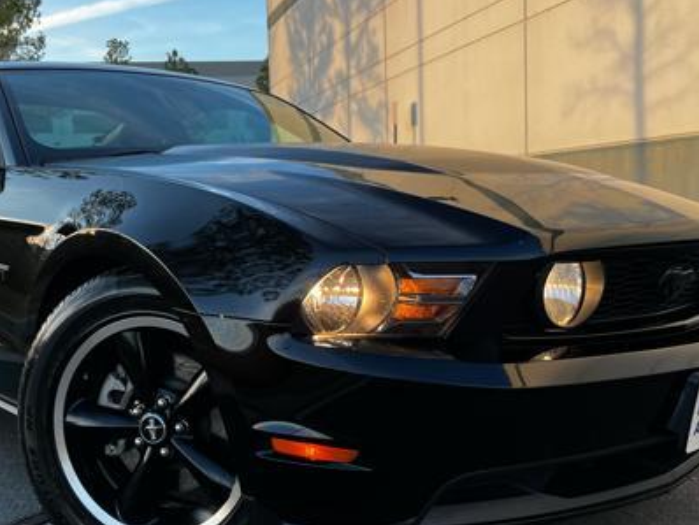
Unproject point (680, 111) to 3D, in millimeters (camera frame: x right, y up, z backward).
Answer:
(4257, 1940, -11497)

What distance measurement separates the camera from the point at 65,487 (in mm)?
2117

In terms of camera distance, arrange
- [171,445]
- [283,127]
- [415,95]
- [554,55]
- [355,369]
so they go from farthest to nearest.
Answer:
[415,95] > [554,55] > [283,127] > [171,445] > [355,369]

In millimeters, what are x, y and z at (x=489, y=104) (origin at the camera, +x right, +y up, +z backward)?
(2590, 2949, -16358)

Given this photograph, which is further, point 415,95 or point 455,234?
point 415,95

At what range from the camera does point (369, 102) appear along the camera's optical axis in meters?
23.2

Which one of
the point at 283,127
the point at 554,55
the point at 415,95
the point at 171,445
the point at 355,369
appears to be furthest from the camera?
the point at 415,95

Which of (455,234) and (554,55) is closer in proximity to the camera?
(455,234)

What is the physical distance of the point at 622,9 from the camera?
12381mm

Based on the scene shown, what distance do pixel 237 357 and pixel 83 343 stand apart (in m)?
0.55

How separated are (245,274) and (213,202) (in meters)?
0.25

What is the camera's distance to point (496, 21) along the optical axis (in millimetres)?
15871

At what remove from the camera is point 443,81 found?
18379mm

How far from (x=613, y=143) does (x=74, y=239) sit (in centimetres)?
1168

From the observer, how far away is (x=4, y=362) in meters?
2.57

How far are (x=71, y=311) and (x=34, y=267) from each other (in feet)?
1.16

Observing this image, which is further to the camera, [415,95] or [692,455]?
[415,95]

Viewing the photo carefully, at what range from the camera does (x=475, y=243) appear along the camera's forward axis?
1808 millimetres

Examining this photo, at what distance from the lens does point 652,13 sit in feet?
38.7

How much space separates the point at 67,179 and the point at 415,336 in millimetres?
1245

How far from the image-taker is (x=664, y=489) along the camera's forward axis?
2.09 meters

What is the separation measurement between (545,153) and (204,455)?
43.2 ft

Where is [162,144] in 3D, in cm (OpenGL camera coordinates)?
(-64, 40, -290)
